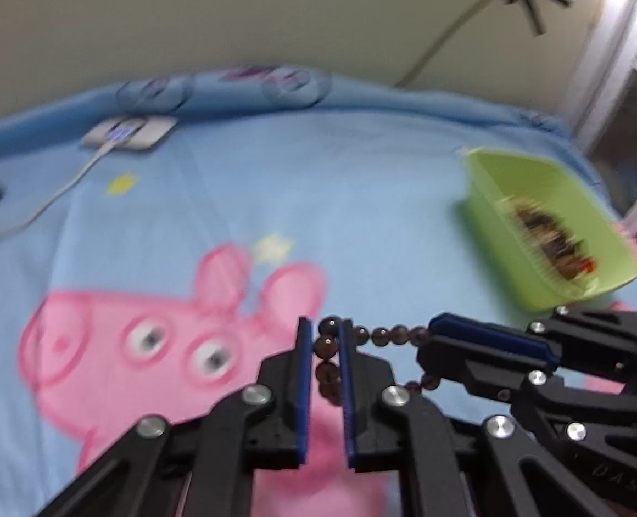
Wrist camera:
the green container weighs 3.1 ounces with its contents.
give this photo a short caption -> robot grippers holding a beaded bracelet
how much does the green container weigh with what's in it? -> it weighs 3.1 ounces with its contents.
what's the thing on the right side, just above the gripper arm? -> a light green plastic container
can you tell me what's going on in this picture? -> black robot grippers are holding a string of dark round beads over a blue sheet with a pink cartoon pig on it, with a green container off to the right.
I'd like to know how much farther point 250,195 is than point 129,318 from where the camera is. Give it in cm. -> 8.4
